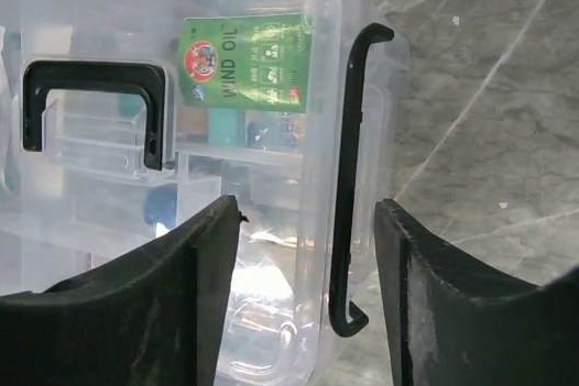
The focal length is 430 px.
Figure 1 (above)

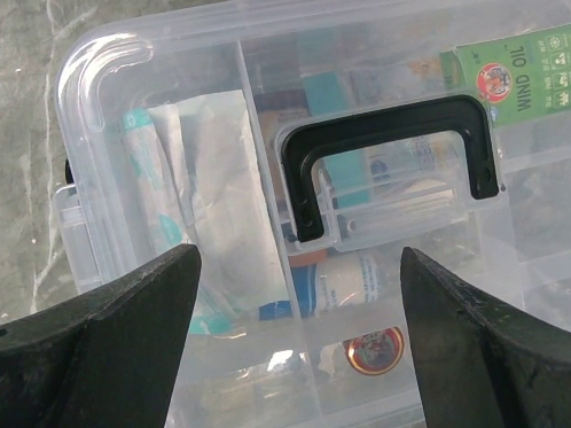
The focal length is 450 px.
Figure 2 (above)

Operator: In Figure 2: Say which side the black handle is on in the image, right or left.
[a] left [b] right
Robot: [b] right
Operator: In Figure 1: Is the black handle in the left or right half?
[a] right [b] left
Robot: [b] left
